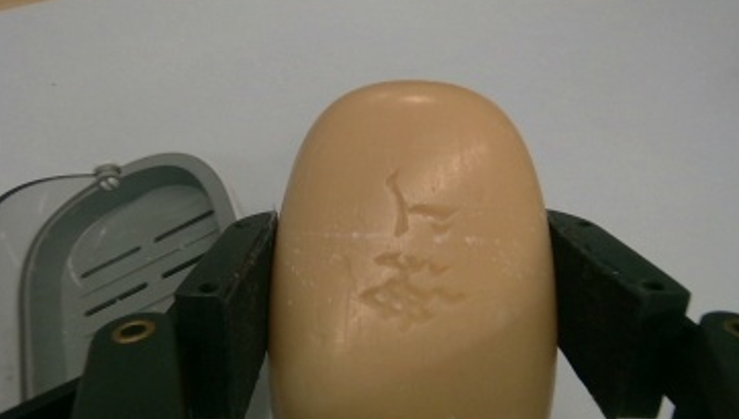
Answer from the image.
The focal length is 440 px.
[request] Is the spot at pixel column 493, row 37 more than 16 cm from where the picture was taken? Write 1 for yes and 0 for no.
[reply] 1
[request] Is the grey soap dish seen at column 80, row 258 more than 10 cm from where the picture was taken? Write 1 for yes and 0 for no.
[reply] 1
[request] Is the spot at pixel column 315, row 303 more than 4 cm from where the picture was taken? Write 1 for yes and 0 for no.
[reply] 1
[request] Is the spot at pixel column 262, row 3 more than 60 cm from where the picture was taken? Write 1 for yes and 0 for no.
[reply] 0
